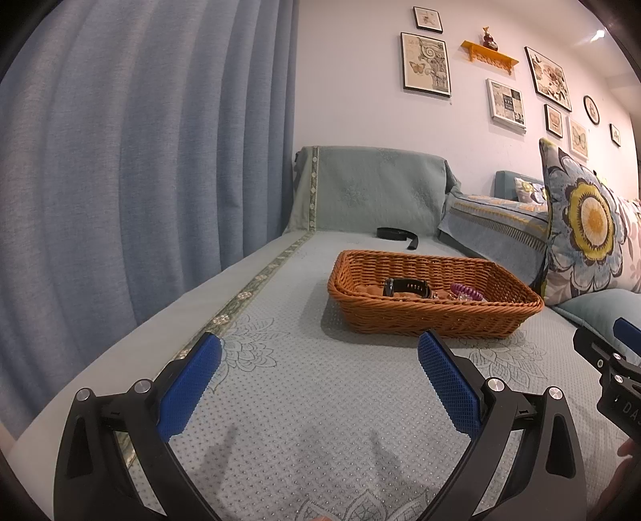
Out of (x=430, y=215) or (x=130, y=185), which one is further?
(x=430, y=215)

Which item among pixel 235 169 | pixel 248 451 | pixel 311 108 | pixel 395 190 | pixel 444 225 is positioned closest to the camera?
pixel 248 451

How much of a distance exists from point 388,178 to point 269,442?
119.8 centimetres

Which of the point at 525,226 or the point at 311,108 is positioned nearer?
the point at 525,226

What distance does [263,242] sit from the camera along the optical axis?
953mm

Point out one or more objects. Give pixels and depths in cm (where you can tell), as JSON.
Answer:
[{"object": "orange wicker basket", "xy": [437, 317], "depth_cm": 24.9}, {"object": "black strap", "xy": [397, 233], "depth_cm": 104.4}, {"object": "purple spiral hair tie", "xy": [467, 291]}, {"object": "black watch", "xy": [405, 287], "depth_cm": 32.8}, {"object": "blue curtain", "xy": [140, 160], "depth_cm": 35.3}]

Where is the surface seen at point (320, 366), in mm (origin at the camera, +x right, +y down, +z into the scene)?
(1, 102, 235)

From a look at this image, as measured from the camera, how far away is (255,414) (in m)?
0.17

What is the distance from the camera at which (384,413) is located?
17.2cm

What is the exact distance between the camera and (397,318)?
263 millimetres

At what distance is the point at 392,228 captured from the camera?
112.7cm

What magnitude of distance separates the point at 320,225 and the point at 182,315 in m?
0.92

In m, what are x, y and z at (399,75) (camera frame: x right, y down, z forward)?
(0.472, -1.127, 1.094)

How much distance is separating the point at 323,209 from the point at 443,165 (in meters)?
0.69

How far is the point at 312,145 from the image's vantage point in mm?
1294

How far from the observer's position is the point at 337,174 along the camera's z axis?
1.17 metres

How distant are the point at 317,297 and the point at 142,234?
0.36 m

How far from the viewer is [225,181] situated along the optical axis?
69.0 cm
